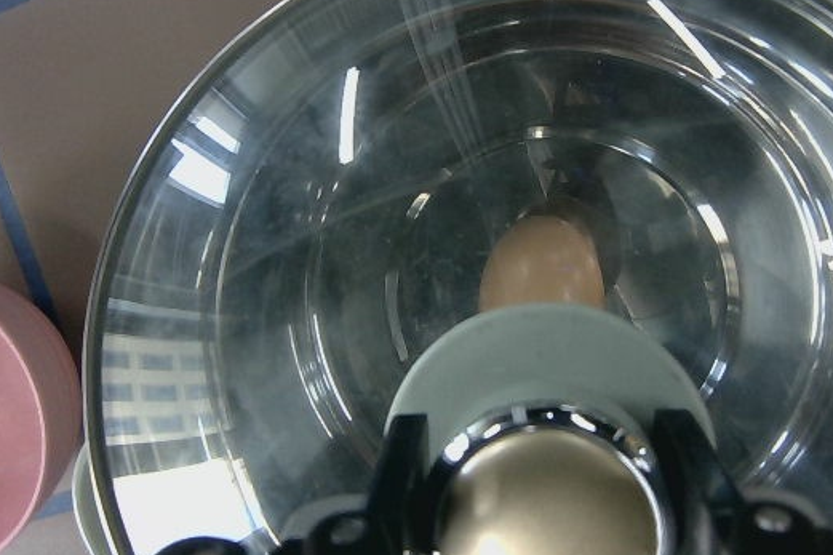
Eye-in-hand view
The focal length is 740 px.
1. Suppose you drive the end effector forward by 7 inches. Would you still come up short of the lid seen at (784, 181)?
no
2. Where do I need to move, side to side and up and down, to be pointing at the lid seen at (784, 181), in inches? Don't use digits.
right: three inches and up: two inches
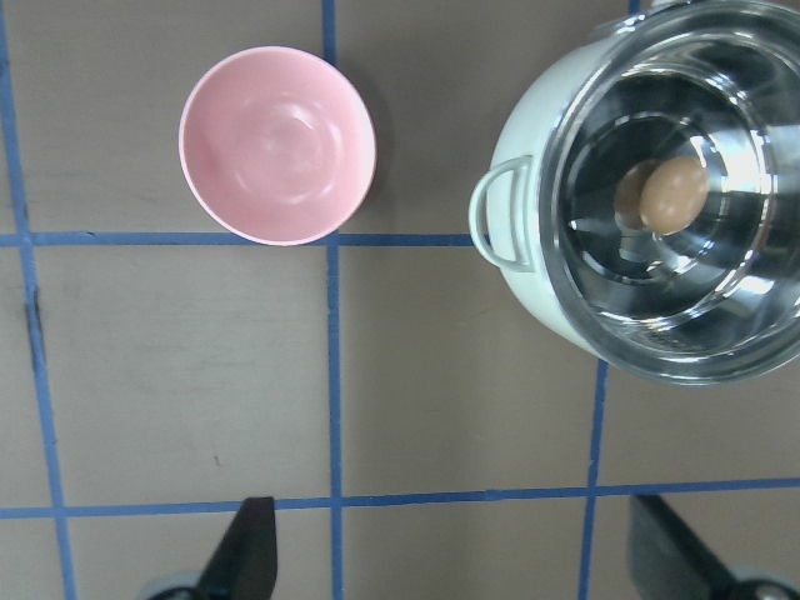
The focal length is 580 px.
3. Suppose you drive the end effector forward by 30 inches. Would you still come up short of the egg seen at (676, 188)?
no
4. Where do I need to move, side to side and up and down, to be pointing at the egg seen at (676, 188), in inches? Don't use digits.
right: seven inches and up: four inches
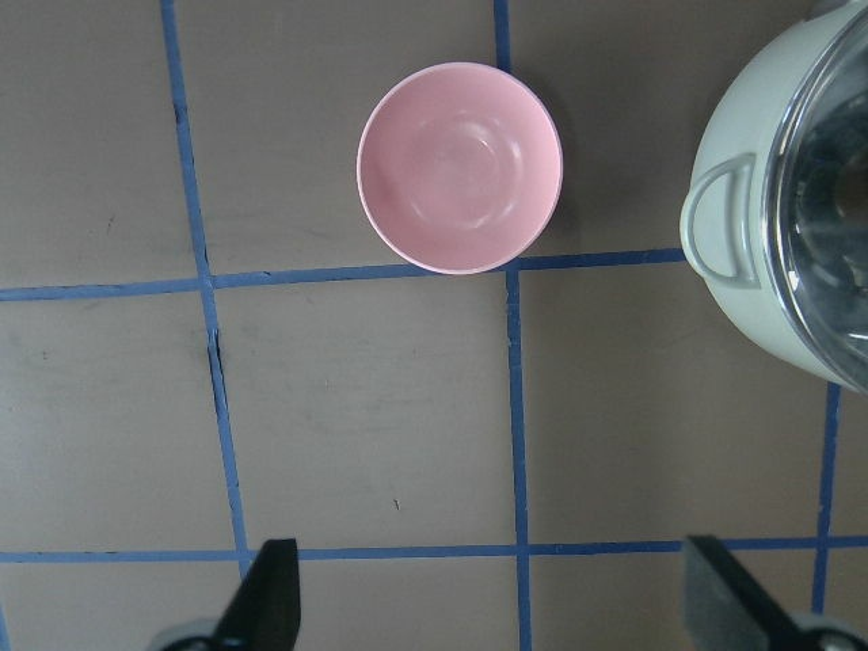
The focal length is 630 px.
5. Suppose you drive the end effector forward by 5.6 inches. Would you still come up short of the lid seen at (818, 166)?
yes
6. Where do I need to move, side to side and up and down, to be pointing at the lid seen at (818, 166), in inches? Don't use digits.
right: nine inches and up: five inches
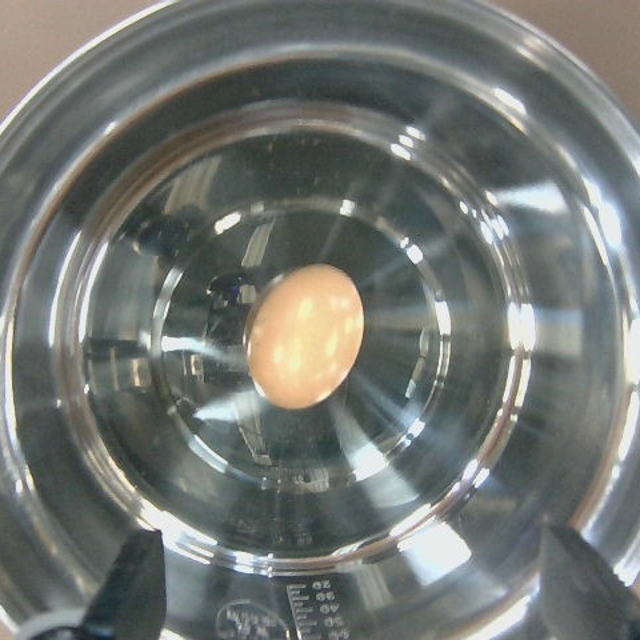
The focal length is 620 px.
7. Suppose you drive the end effector forward by 1.7 inches. Would you still come up short of the pot seen at (402, 516)?
yes
8. Where do I need to move, side to side and up and down, to be pointing at the egg seen at (307, 323), in inches? Don't use digits.
left: zero inches and up: two inches
